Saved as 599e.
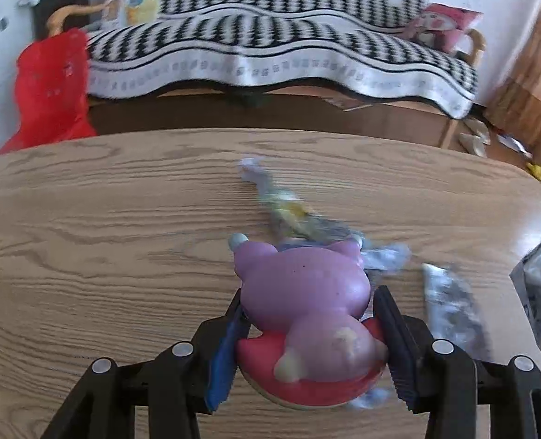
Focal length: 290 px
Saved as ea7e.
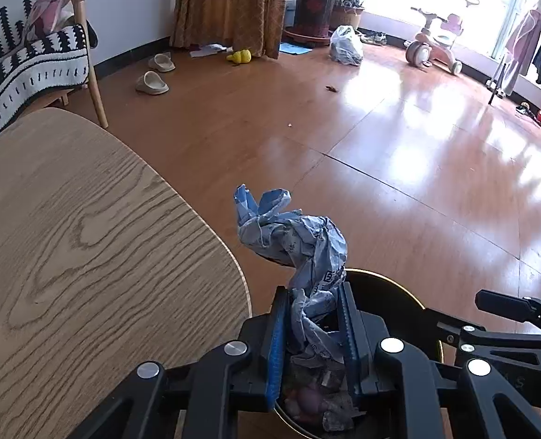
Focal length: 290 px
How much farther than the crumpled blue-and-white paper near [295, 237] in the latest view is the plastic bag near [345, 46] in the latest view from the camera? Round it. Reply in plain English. The plastic bag near [345, 46] in the latest view is 59 inches farther back.
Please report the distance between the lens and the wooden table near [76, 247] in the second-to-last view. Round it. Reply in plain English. About 9 inches from the camera.
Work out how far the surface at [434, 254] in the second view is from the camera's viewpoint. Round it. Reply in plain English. Approximately 28 inches.
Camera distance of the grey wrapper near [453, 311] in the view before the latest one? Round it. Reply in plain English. Looks like 8 inches.
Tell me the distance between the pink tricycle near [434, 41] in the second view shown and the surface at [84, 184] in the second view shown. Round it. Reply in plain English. Roughly 103 inches.
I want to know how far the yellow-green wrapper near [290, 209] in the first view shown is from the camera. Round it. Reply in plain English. Estimated at 10 inches.
